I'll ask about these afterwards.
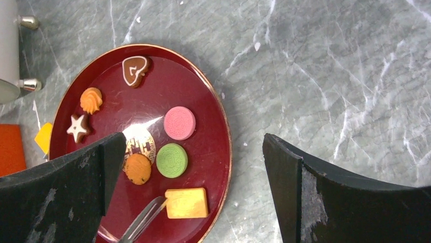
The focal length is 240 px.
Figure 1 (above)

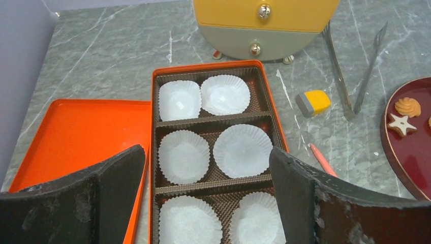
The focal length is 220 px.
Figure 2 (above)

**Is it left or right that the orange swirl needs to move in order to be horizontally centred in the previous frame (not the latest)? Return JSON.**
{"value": "right"}

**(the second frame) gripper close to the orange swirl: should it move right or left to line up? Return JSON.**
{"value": "right"}

